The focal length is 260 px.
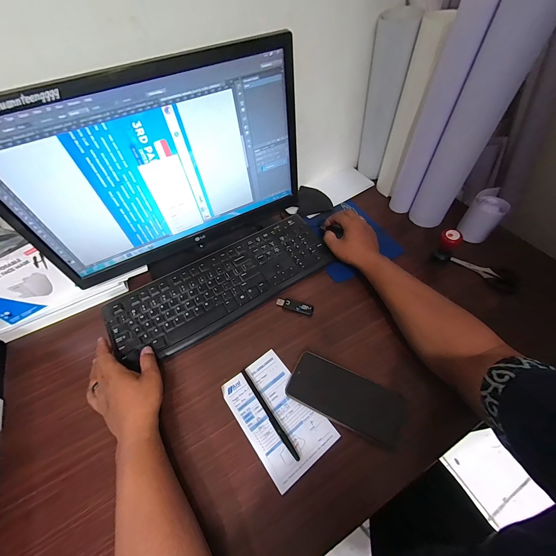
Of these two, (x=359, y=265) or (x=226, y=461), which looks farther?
(x=359, y=265)

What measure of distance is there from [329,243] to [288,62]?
11.79 inches

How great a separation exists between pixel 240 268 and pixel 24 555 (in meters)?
0.470

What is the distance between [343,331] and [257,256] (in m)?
0.226

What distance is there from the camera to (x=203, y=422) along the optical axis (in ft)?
1.314

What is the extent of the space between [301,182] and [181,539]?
27.60 inches

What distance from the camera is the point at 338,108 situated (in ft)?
1.959

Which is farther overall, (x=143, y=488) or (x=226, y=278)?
(x=226, y=278)

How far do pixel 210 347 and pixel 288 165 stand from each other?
36.3 centimetres

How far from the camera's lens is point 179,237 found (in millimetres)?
483

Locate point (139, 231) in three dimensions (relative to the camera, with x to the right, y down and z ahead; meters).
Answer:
(-0.231, -0.078, 0.439)

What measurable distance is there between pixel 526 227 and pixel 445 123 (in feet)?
2.849

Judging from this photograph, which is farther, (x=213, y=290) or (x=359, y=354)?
(x=213, y=290)

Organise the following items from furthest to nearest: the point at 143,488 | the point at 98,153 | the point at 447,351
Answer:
1. the point at 447,351
2. the point at 98,153
3. the point at 143,488

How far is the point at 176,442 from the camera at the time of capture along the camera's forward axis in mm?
380

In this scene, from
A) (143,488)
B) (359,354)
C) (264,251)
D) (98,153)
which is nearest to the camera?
(143,488)

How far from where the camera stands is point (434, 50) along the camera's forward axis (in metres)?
0.442

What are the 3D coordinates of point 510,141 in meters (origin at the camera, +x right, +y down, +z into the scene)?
(0.631, -0.370, 0.714)

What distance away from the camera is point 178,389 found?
0.423m

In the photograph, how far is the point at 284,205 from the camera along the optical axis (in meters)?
0.654

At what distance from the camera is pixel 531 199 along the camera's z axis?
2.857 ft

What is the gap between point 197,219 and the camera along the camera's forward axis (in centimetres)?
47.8

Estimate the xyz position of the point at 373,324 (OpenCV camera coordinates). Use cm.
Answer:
(16.8, 8.2, 46.3)
